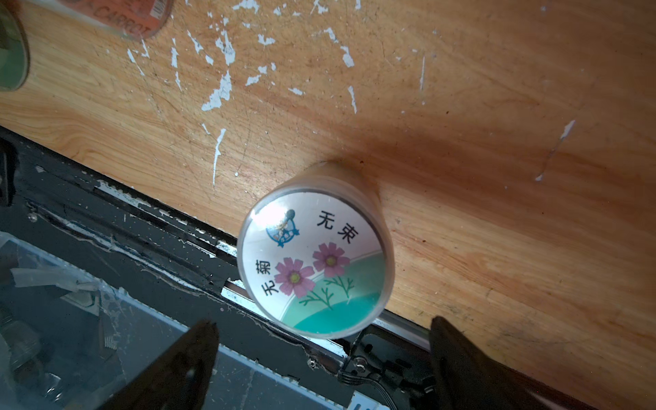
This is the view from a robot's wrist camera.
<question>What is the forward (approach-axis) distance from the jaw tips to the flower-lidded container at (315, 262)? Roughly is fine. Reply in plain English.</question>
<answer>About 0.03 meters, forward only.</answer>
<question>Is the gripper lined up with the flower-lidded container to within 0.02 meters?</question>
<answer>Yes.</answer>
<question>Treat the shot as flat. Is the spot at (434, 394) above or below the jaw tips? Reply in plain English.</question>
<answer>The spot at (434, 394) appears below the jaw tips in the shot.</answer>
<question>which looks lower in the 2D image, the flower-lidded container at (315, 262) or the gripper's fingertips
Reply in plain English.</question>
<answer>In the 2D image, the gripper's fingertips appear lower than the flower-lidded container at (315, 262).</answer>
